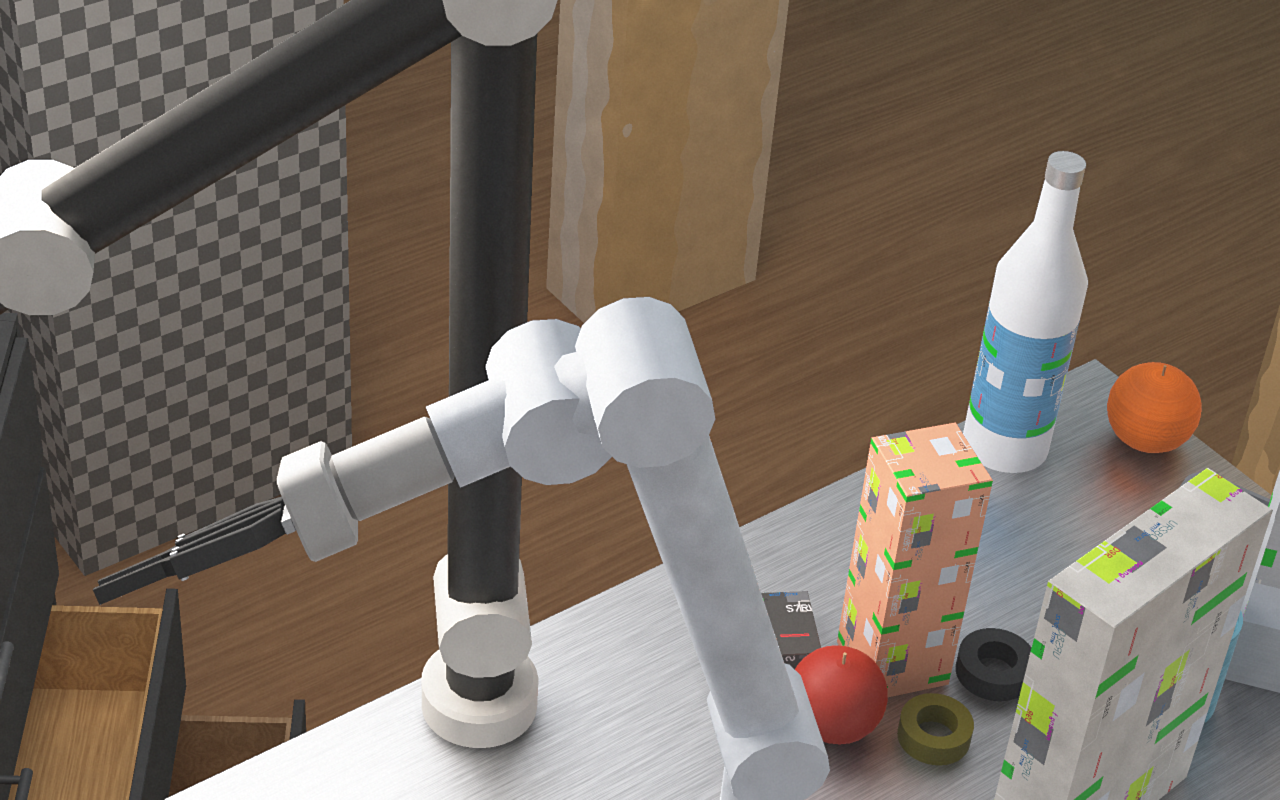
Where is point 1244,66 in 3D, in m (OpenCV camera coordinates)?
(1.095, -0.604, 4.324)

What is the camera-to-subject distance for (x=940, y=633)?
182.9cm

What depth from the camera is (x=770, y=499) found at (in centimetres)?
336.5

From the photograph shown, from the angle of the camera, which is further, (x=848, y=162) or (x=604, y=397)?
(x=848, y=162)

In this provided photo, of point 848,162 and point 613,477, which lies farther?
point 848,162

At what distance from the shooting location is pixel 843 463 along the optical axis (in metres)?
3.433

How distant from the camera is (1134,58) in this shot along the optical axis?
4.321 metres

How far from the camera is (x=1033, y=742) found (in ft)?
5.416

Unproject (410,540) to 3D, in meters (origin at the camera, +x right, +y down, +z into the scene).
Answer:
(-0.313, 0.192, 3.256)

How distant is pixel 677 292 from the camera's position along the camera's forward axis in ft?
11.944

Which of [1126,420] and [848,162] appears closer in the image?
[1126,420]

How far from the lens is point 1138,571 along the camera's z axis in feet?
5.183

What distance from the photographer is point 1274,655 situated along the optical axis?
1868 mm

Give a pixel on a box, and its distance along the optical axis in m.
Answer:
[914, 554], 1.758 m

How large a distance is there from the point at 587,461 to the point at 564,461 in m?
0.014

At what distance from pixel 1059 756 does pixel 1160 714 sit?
4.07 inches

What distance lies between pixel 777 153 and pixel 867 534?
227.8 centimetres

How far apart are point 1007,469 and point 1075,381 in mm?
150
